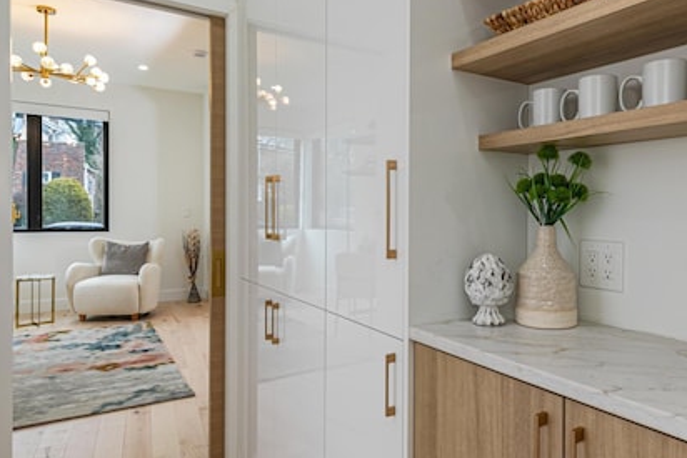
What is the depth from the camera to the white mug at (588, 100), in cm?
124.5
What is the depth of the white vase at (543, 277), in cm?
137.0
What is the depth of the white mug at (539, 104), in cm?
136.6
